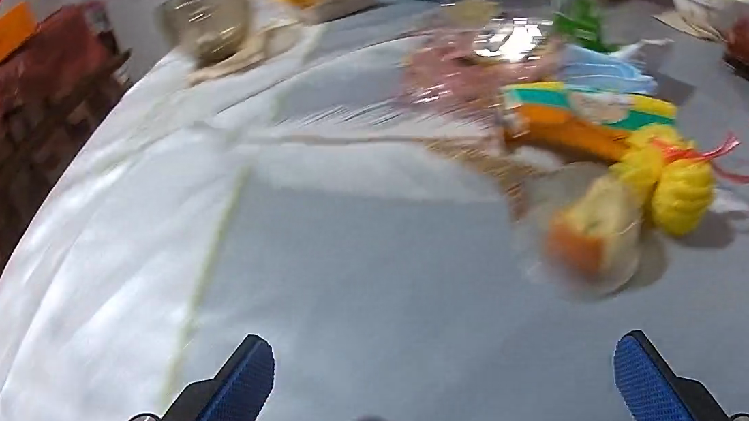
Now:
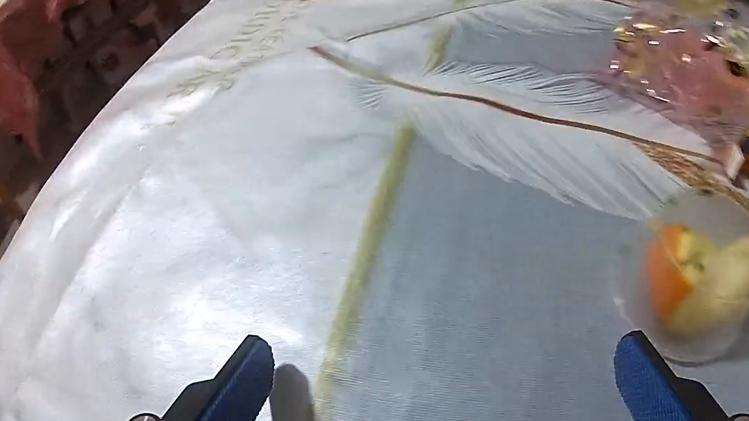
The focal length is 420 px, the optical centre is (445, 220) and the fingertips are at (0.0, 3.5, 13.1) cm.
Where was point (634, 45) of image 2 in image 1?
[417, 67]
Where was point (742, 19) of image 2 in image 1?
[512, 18]
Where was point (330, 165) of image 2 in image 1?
[198, 201]
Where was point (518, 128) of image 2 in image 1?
[322, 153]
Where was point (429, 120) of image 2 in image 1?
[261, 161]
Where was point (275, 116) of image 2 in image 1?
[165, 177]
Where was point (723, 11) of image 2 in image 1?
[495, 17]
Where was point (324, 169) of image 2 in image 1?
[195, 205]
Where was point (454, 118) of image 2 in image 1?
[278, 156]
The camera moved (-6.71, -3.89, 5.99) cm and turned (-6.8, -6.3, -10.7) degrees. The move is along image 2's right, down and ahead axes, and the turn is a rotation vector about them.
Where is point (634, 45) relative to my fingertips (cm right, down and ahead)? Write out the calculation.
Match in image 1: (417, 67)
Lens distortion: too large to triangulate
Depth ≈ 18.3 cm
Right of the camera ≈ 9.5 cm
Down from the camera ≈ -8.8 cm
Offset = (right, down, depth) - fingertips = (9.5, -8.8, 18.3) - (0.0, 3.5, 13.1) = (9.5, -12.3, 5.2) cm
Between the fingers? no
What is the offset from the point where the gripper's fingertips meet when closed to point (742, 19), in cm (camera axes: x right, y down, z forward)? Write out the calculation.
Match in image 1: (512, 18)
Lens distortion: too large to triangulate
Depth ≈ 17.2 cm
Right of the camera ≈ 16.7 cm
Down from the camera ≈ -11.3 cm
Offset = (right, down, depth) - fingertips = (16.7, -11.3, 17.2) - (0.0, 3.5, 13.1) = (16.7, -14.8, 4.1) cm
Between the fingers? no
